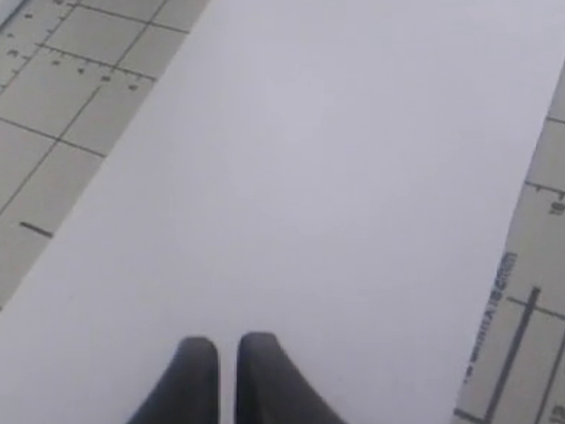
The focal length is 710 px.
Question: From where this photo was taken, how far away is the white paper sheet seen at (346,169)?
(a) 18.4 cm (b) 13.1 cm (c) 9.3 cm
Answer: a

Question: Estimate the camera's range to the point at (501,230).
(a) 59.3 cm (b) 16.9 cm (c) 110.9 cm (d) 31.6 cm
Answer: b

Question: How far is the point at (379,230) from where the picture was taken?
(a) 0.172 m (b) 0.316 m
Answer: a

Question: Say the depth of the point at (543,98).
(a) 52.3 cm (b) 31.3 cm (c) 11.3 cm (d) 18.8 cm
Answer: d

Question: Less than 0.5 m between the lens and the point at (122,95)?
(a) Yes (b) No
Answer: a

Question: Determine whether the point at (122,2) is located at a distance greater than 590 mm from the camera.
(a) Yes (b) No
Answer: b

